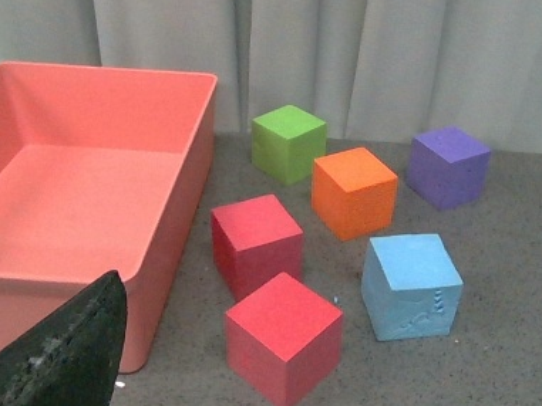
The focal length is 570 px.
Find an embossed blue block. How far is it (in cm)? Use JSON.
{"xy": [410, 280], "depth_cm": 42.7}
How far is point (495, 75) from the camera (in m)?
0.667
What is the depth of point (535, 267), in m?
0.537
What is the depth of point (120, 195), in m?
0.595
